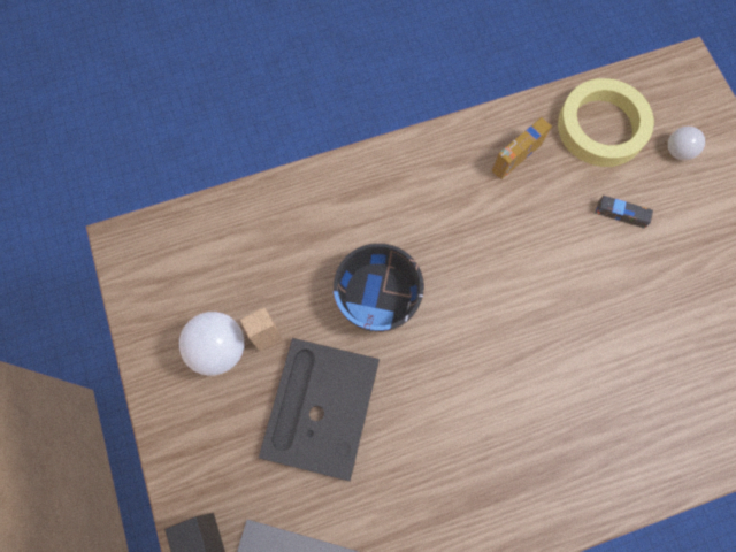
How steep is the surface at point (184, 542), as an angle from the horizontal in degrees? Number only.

0

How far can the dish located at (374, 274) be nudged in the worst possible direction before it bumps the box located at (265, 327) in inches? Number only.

2.7

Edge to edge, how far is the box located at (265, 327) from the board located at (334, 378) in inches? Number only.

0.5

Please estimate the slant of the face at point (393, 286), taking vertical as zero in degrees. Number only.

90

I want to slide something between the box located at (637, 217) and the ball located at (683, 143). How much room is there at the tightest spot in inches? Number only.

3.1

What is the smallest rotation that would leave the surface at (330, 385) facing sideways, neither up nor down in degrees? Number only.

90

